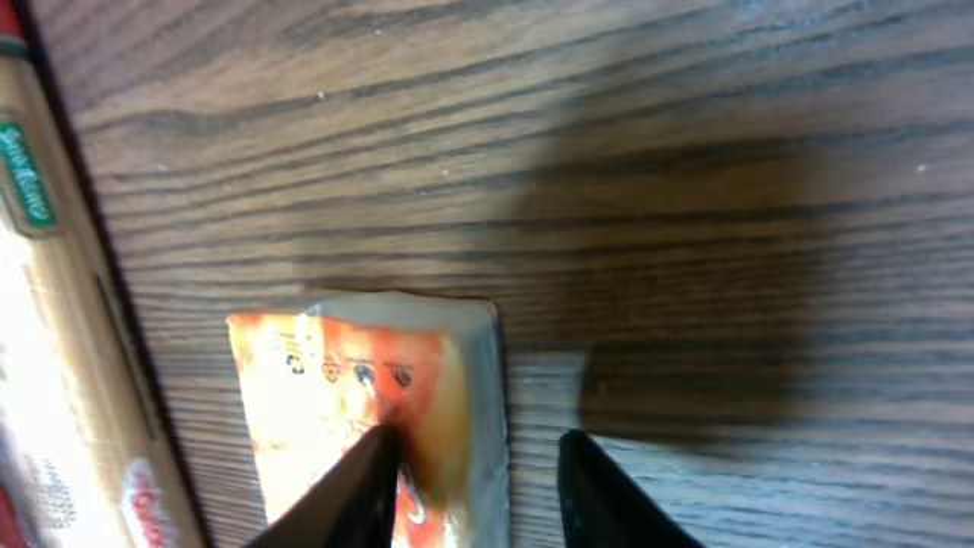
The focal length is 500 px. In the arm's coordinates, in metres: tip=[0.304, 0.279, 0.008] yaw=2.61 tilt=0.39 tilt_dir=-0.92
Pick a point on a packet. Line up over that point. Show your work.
Packet: at (356, 360)
Going straight down, the gripper lands at: (481, 453)
Error right in the image ~ -0.022 m
Error up in the image ~ 0.018 m
Image right, in the arm's axes = (cos(yaw), sin(yaw)) = (cos(2.61), sin(2.61)) = (-0.862, 0.507)
Image up, in the arm's axes = (-sin(yaw), cos(yaw)) = (-0.507, -0.862)
Move = error right * image right + error up * image up = -0.022 * (-0.862, 0.507) + 0.018 * (-0.507, -0.862) = (0.010, -0.027) m
New position = tip + move = (0.304, 0.279) + (0.010, -0.027) = (0.314, 0.252) m
Distance to move = sqrt(0.010**2 + (-0.027)**2) = 0.029 m
Already lined up (within 0.02 m)? 0.029 >= 0.02, so no
